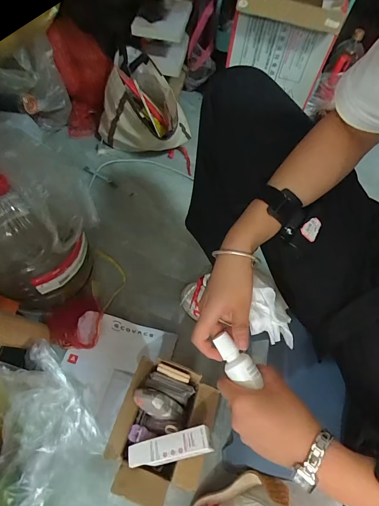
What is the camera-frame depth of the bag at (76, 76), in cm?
93.9
